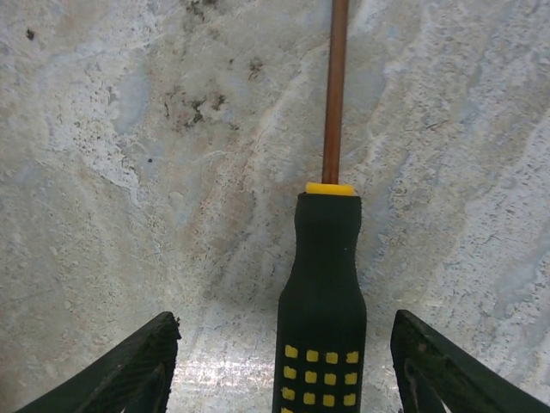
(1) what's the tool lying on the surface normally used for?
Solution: it looks like a screwdriver, which is used for tightening or loosening screws.
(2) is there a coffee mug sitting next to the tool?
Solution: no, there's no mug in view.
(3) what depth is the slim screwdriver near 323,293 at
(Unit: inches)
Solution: Approximately 3.5 in
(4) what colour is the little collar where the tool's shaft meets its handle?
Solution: bright yellow
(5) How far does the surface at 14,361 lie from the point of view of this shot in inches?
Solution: Approximately 4.6 in
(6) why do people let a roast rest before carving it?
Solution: resting helps the meat hold on to its juices when it's sliced.
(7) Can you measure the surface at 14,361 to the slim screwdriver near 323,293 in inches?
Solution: Approximately 4.5 in
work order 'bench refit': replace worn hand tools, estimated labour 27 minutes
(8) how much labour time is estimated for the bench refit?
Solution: the estimated labour is 27 minutes.
